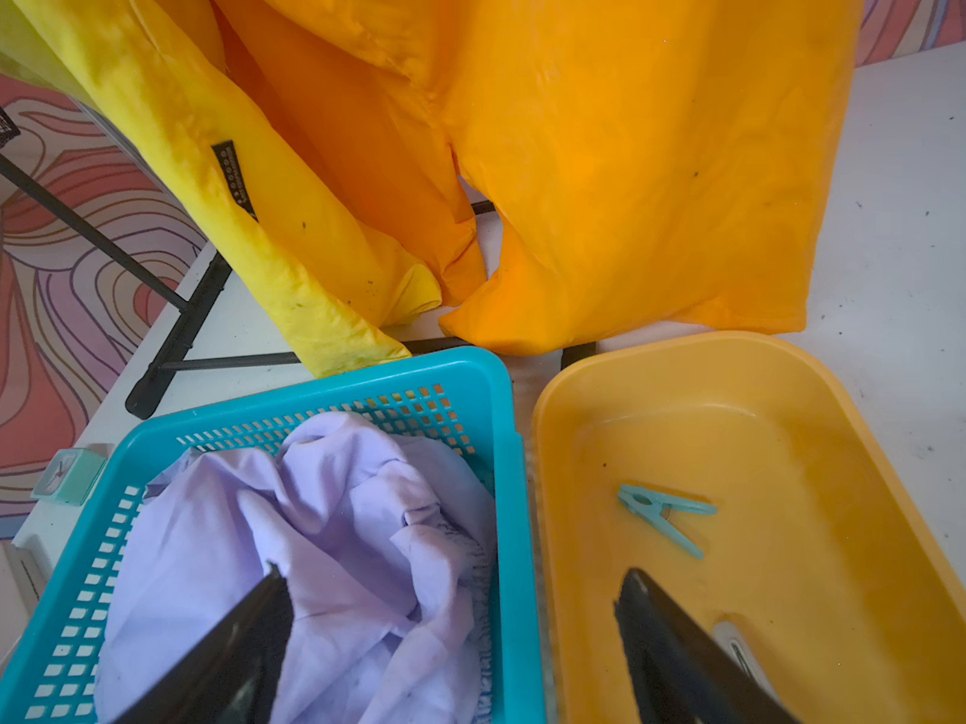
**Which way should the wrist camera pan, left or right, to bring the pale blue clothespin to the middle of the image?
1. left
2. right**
2

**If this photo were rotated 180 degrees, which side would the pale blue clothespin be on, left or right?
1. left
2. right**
1

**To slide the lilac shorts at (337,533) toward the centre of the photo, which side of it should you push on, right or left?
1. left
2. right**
1

